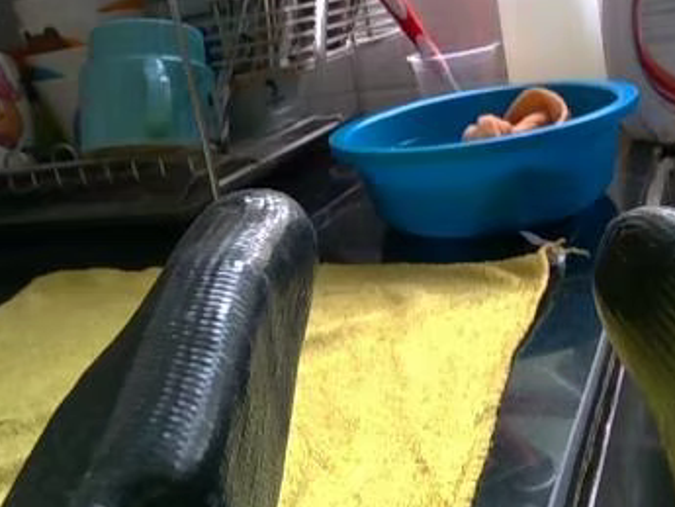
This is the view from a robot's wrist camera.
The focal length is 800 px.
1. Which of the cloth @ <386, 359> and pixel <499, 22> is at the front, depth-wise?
the cloth @ <386, 359>
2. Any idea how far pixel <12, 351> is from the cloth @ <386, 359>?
around 19.1 cm
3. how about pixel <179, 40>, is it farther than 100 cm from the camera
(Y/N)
N
